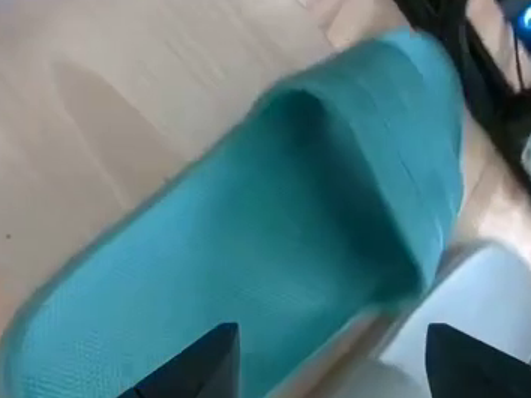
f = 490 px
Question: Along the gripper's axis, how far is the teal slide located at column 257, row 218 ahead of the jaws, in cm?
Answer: 9.4 cm

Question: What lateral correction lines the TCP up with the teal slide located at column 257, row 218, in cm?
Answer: Left: 2.8 cm

